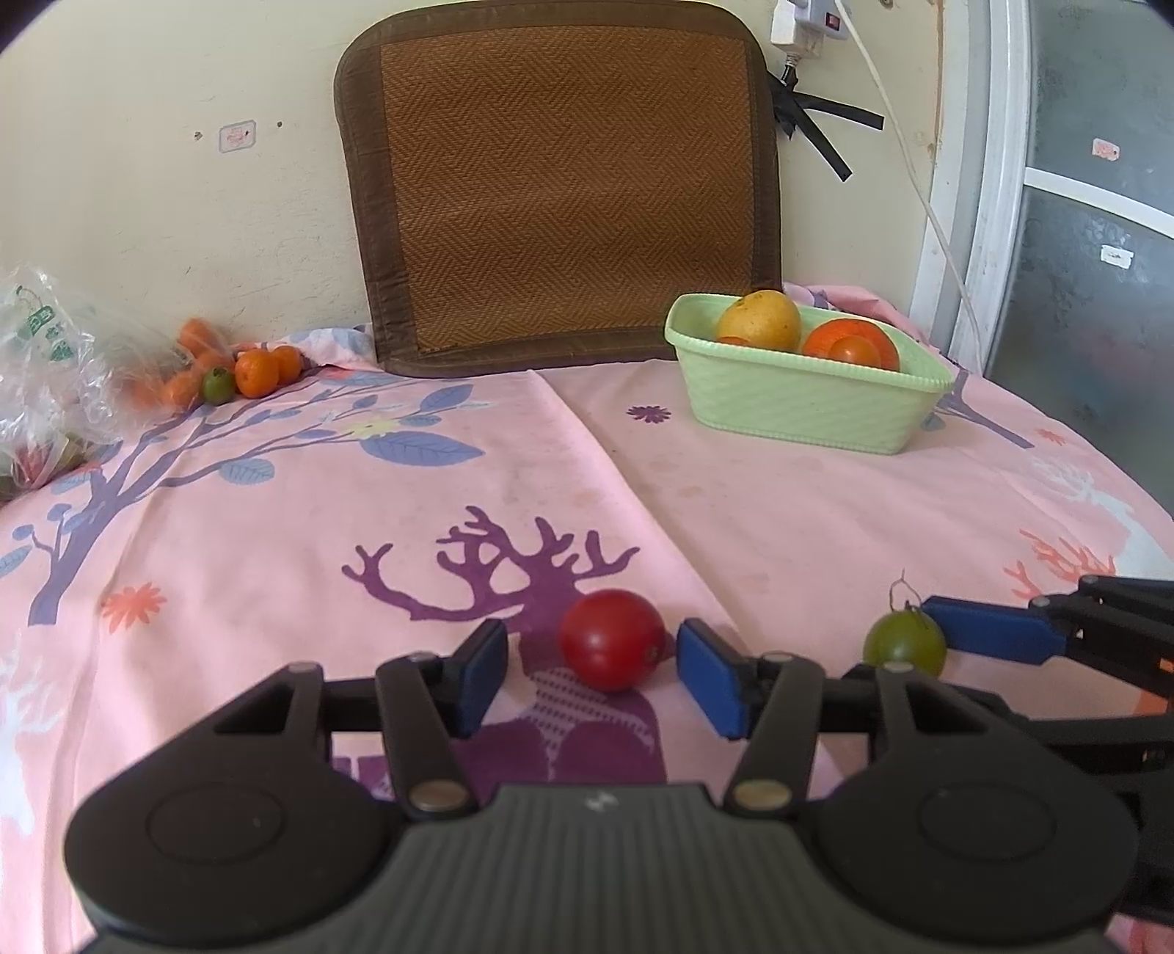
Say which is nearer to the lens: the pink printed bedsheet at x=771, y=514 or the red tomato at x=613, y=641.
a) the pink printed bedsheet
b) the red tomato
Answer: b
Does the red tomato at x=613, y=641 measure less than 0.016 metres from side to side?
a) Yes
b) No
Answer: b
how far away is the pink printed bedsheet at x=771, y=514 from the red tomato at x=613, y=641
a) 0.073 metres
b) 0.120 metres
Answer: b
